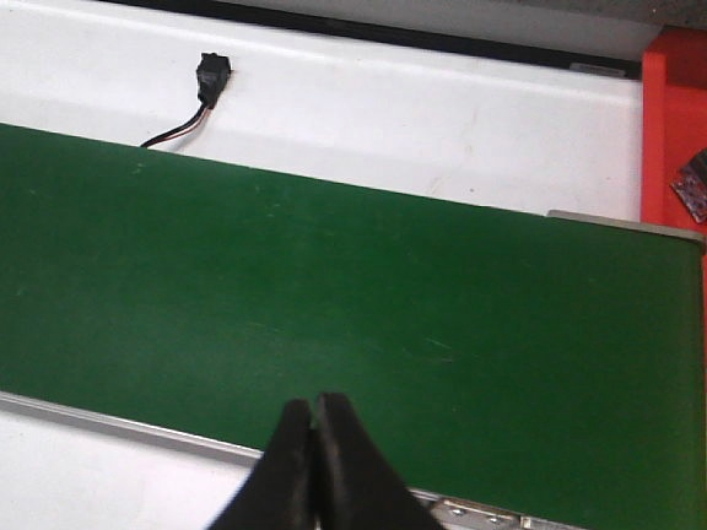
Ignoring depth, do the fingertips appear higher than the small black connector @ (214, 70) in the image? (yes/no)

No

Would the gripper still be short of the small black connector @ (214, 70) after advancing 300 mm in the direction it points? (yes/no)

Yes

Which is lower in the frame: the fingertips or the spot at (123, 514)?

The spot at (123, 514)

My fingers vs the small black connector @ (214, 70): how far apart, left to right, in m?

0.075 m left

